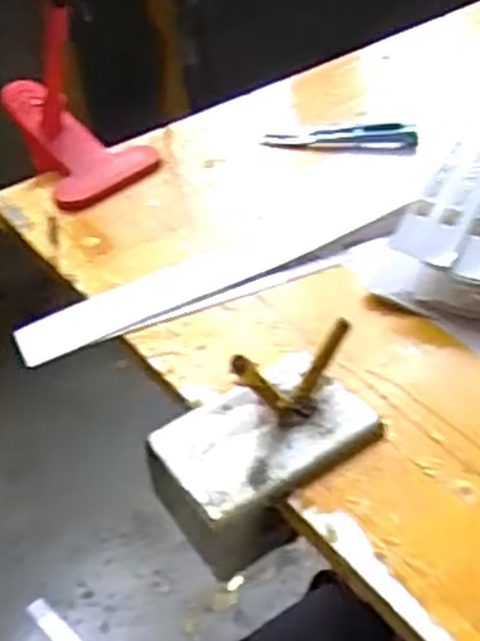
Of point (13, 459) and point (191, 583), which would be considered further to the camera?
point (13, 459)

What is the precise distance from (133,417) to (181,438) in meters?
1.166

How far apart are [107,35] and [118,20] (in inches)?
1.33

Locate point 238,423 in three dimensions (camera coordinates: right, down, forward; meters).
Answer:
(0.000, 0.042, 0.350)

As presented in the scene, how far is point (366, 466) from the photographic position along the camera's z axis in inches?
13.13

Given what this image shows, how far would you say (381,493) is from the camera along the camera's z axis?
12.76 inches

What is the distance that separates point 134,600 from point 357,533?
0.861m

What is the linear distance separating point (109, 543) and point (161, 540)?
0.222 feet

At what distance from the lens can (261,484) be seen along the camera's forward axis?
32.6 centimetres

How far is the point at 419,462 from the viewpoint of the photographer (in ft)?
1.086

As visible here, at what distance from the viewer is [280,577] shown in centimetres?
110.9

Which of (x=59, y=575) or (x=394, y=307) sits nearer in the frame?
(x=394, y=307)

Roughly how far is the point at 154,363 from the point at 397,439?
0.390 ft

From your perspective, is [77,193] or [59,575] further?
[59,575]

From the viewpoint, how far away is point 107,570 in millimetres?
1142

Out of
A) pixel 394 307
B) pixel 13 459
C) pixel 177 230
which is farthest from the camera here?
pixel 13 459

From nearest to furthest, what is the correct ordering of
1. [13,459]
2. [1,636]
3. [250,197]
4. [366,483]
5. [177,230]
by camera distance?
[366,483] < [177,230] < [250,197] < [1,636] < [13,459]

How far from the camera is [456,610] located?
0.933 ft

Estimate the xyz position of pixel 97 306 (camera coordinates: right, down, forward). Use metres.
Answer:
(-0.070, -0.008, 0.419)

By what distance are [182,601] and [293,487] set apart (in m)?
0.841

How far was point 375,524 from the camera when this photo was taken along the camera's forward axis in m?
0.313

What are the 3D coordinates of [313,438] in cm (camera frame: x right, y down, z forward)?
(3.0, 4.7, 33.8)

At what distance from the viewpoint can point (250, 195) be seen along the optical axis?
516 millimetres
